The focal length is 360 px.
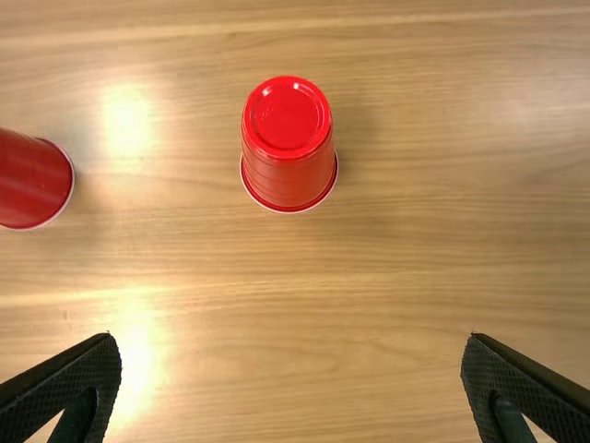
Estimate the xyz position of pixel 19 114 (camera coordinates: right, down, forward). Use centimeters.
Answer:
(-28.3, -11.4, 37.2)

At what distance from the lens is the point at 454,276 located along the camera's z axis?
1.125 ft

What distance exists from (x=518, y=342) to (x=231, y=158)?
1.077 feet

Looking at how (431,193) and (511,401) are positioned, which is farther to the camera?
(431,193)

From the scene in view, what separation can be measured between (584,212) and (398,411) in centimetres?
26.6

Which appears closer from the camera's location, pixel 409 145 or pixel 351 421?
pixel 351 421

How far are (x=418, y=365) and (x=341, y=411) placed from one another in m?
0.083

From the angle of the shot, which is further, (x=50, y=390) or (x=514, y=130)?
(x=514, y=130)

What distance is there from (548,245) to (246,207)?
0.298 meters

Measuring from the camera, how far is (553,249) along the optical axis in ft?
1.133

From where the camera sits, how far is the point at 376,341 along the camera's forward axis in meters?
0.336

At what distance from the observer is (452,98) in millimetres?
368

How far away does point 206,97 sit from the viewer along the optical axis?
0.372 meters

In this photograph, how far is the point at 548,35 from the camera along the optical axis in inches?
14.82

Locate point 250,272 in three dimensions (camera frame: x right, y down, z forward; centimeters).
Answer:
(-3.7, 4.8, 34.6)

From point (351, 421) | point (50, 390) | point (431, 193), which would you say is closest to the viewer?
point (50, 390)

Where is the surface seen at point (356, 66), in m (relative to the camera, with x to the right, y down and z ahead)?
(0.071, -0.164, 0.374)

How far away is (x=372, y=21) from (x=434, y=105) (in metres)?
0.114

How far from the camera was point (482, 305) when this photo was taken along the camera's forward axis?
0.339 meters

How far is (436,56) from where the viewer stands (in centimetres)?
37.5

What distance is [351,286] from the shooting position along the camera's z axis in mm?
343

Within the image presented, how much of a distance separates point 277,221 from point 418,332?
171mm

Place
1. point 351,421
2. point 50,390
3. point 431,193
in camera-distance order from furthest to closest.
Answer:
point 431,193 > point 351,421 > point 50,390
